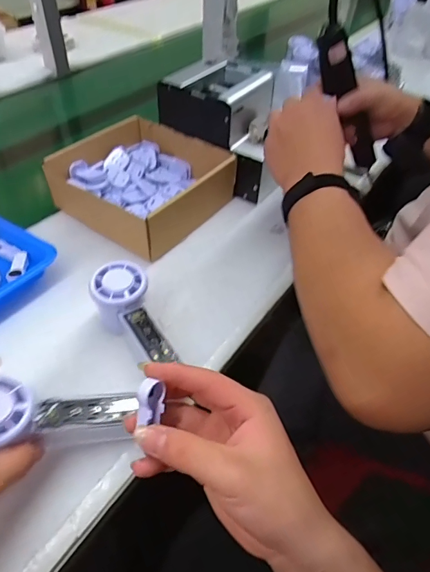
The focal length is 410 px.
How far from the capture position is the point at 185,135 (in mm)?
612

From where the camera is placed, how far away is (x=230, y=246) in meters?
0.540

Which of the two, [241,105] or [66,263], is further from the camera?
[241,105]

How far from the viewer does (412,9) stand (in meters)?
1.174

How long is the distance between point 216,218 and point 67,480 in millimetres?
380

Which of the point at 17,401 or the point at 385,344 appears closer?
the point at 385,344

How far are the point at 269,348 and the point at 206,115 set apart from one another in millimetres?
389

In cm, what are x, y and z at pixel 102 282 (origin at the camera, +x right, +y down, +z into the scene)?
(-11.4, -0.4, 41.1)

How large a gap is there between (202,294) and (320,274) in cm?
18.4

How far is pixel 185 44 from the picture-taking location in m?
0.968

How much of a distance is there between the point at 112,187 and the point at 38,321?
23.7cm

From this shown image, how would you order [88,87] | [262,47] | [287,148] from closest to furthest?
1. [287,148]
2. [88,87]
3. [262,47]

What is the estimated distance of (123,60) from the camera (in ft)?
3.210

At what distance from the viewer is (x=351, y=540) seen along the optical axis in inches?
10.89

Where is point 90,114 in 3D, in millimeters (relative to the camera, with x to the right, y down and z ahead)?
(-309, -425, 1009)

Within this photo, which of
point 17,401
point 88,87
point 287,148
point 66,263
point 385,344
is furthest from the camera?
point 88,87

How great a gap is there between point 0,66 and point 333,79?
834 mm

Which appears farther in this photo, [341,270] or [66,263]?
[66,263]

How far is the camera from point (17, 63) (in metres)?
1.002

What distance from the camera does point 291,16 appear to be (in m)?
1.809

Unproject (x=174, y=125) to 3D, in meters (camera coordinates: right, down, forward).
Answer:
(-0.060, -0.242, 0.610)

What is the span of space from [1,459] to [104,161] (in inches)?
18.07

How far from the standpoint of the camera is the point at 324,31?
52.7 centimetres
